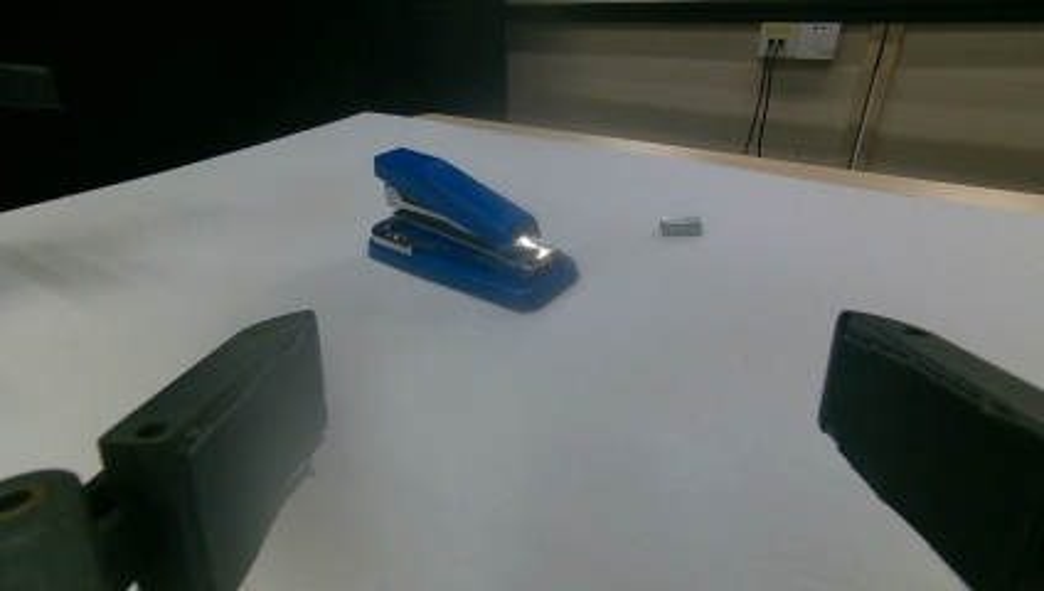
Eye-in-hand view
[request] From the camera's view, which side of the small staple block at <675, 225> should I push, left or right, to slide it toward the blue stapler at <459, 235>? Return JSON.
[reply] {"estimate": "right"}
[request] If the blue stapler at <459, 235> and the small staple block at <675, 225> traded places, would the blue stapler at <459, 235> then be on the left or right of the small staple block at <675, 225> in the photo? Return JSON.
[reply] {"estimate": "right"}
